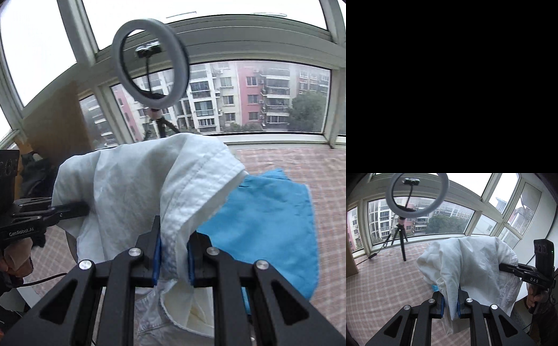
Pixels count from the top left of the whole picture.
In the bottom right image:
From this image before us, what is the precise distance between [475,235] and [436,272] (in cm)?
97.2

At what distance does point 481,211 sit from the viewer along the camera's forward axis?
60.8 centimetres

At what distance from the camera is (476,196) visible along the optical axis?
48.2 cm

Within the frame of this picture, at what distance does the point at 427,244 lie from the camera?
0.528 metres

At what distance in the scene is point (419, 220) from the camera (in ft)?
1.506

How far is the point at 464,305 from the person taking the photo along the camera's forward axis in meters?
0.071

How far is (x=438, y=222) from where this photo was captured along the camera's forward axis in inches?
21.99

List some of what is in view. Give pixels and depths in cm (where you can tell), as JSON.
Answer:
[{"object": "windows", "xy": [420, 217]}, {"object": "white garment", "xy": [469, 263], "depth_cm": 12.7}, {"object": "tripod", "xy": [401, 239], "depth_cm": 32.0}, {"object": "ring light", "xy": [418, 195]}, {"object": "plaid-covered worktop", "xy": [379, 286]}]

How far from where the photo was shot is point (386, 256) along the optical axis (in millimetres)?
351

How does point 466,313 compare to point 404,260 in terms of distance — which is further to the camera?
point 404,260

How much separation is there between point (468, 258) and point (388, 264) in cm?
40.1

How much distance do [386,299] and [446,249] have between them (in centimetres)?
32.9

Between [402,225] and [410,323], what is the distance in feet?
1.181

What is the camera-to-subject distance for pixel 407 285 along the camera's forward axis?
306 millimetres

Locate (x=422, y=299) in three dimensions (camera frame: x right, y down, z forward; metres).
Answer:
(-0.113, 0.147, 0.289)

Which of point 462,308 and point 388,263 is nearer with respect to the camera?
point 462,308

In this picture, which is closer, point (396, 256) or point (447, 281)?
point (447, 281)

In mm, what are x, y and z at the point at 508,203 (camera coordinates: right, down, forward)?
(896, -915, 770)
